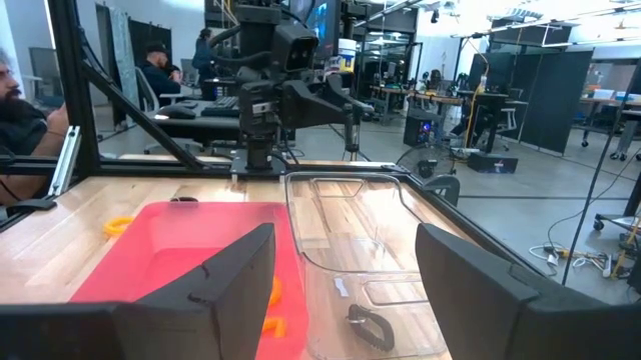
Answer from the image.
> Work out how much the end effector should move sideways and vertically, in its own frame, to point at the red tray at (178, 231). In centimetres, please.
left by 20.1 centimetres, down by 16.4 centimetres
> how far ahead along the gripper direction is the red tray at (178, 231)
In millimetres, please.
about 295 millimetres
